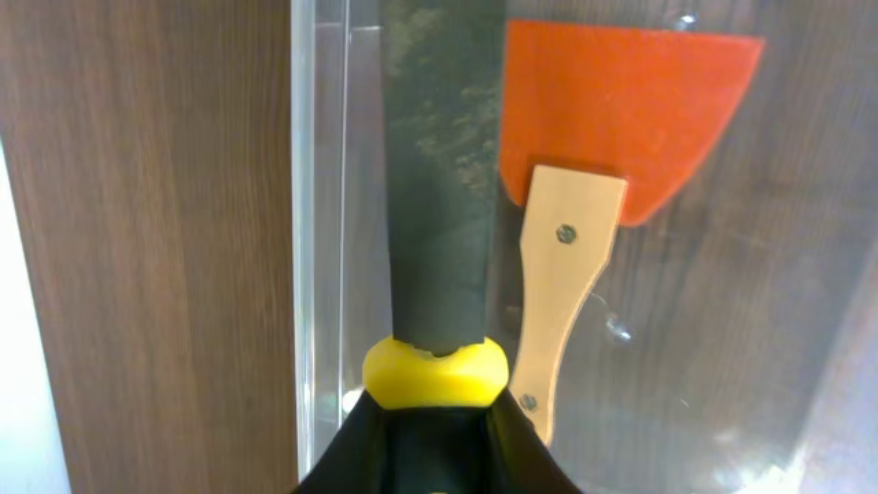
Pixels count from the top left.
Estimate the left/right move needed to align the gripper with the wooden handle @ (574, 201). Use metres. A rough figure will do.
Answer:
right 0.05
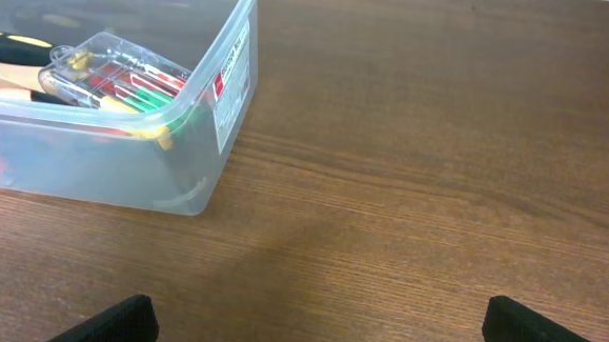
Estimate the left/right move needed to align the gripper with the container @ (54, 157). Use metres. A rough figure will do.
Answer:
left 0.15
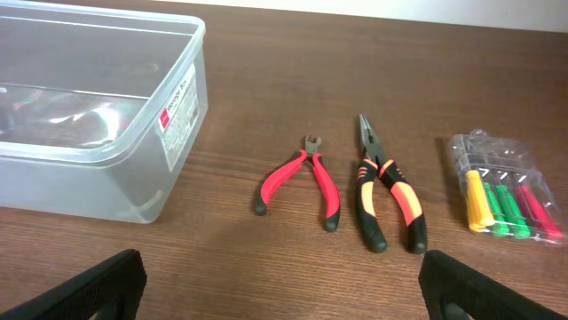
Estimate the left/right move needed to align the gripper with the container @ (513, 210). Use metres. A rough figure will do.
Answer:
right 0.20
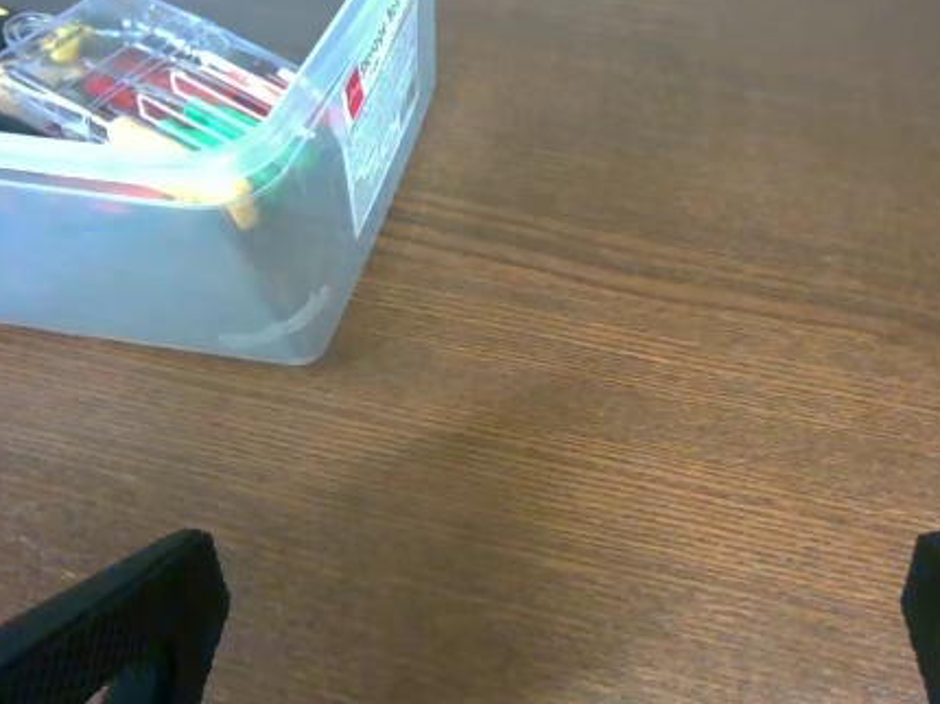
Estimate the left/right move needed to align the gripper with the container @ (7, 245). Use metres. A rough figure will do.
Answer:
left 0.16
